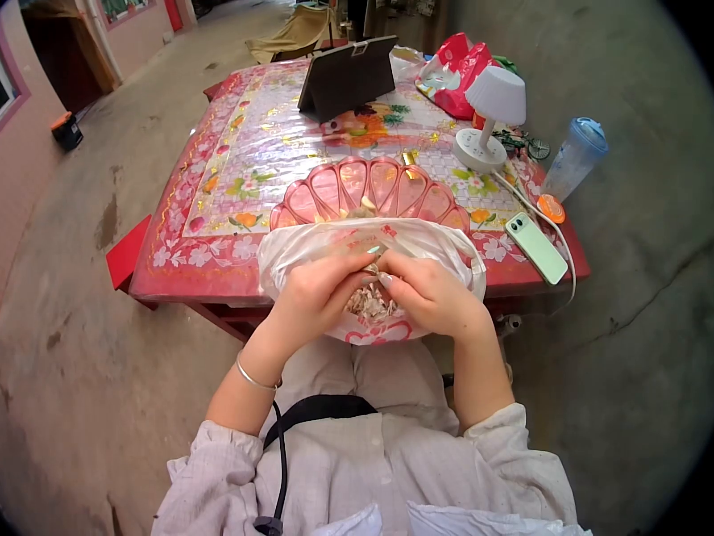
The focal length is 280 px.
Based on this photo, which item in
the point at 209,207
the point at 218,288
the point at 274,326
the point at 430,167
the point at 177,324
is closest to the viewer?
the point at 274,326

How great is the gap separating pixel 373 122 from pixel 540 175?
1.466ft

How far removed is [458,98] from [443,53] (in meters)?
0.221

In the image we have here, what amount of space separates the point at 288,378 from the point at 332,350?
0.322 ft

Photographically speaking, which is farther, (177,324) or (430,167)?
(177,324)

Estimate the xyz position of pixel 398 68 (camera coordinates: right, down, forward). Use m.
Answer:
(0.154, -0.661, 0.735)

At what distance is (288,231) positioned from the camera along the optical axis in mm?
329

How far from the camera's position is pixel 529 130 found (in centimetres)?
58.3

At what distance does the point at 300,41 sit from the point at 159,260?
6.220 feet

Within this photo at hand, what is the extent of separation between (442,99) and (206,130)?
0.671 metres

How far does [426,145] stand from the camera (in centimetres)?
58.0

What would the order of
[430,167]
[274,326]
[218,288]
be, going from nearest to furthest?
[274,326]
[218,288]
[430,167]

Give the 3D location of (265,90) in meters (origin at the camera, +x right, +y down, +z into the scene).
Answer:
(-0.281, -0.569, 0.714)

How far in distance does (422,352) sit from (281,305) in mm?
323

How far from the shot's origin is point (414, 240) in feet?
1.192

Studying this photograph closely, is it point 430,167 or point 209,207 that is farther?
point 430,167

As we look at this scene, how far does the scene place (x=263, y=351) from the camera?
258 millimetres

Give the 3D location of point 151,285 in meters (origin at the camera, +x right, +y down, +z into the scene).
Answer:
(-0.389, 0.038, 0.418)

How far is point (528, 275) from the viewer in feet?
1.441

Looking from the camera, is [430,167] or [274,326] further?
[430,167]

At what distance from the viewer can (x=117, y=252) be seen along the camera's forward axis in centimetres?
76.4

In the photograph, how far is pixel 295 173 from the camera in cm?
53.4

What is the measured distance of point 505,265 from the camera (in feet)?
1.468
